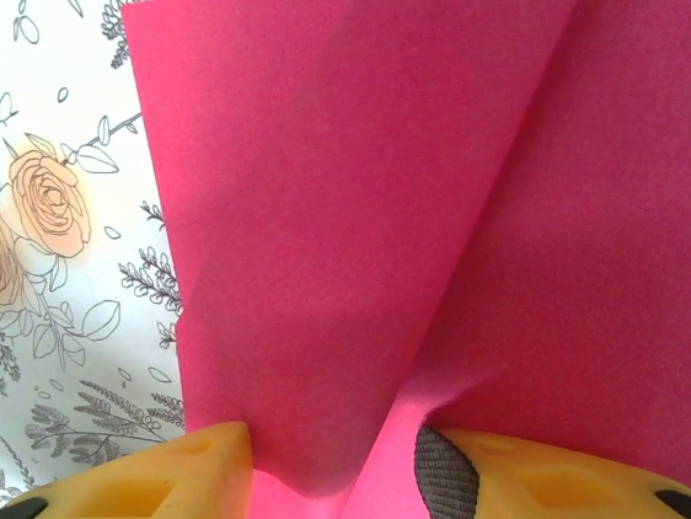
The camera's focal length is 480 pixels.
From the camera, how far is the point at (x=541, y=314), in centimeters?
6.9
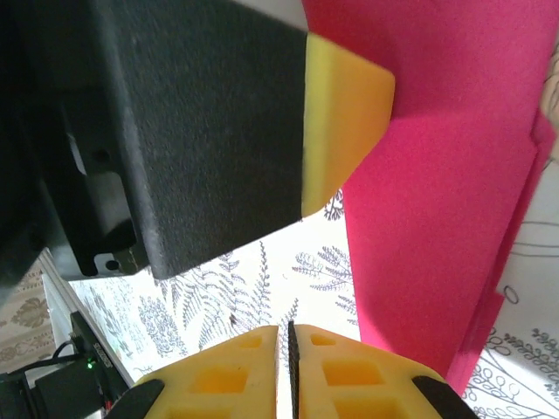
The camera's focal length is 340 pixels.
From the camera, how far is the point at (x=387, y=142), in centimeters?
9.7
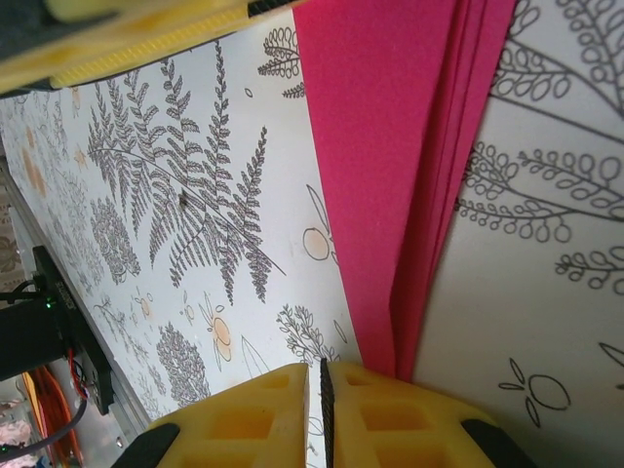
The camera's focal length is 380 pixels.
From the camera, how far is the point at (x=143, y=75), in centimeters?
13.3
